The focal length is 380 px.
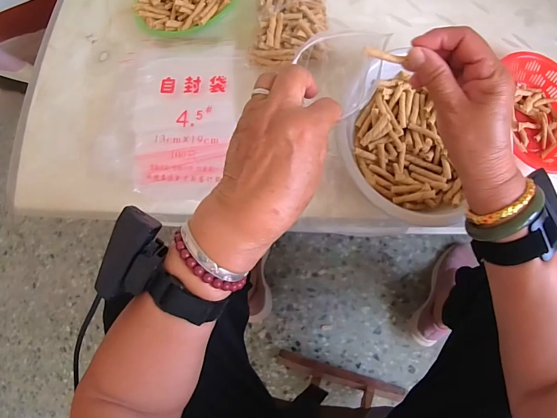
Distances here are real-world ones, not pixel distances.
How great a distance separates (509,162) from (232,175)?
202mm

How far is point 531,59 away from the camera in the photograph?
390mm

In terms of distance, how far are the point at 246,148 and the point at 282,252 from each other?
621mm

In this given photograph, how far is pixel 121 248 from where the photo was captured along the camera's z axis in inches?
10.28

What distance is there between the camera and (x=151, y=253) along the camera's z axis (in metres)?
0.26

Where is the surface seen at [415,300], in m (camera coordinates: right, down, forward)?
(0.319, 0.218, 0.824)

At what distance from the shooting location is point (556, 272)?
0.775ft

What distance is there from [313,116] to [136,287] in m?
0.18

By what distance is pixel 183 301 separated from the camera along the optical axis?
26.0 centimetres

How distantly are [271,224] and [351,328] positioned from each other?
65.6 centimetres

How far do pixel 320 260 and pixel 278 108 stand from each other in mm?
645

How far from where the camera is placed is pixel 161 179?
0.45m

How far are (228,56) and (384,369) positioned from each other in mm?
748

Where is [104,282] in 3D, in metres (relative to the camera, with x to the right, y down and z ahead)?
(-0.134, 0.057, 0.264)

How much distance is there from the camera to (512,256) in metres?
0.25

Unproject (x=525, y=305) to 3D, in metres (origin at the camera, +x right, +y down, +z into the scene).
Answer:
(0.195, 0.079, 0.246)

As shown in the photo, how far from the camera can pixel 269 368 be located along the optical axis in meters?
0.84

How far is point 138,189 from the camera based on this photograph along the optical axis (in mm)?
444
